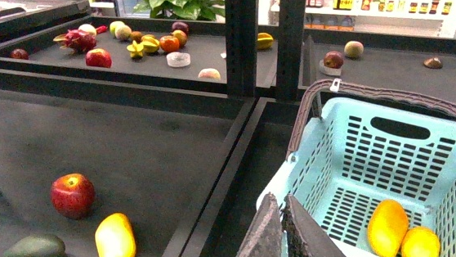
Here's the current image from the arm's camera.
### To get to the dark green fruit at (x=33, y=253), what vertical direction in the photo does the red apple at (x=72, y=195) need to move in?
Down

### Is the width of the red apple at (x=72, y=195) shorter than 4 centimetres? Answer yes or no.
No

